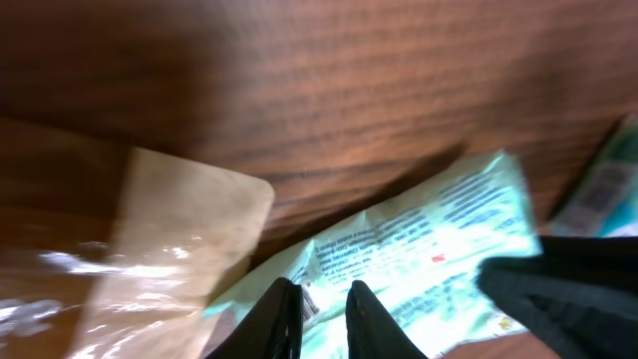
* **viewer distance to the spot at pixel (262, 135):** 10.2 cm
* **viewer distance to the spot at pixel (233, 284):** 11.5 cm
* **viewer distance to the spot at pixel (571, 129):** 16.4 cm
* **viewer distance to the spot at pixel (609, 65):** 15.7 cm
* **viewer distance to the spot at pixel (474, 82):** 12.8 cm
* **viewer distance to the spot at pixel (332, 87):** 10.6 cm
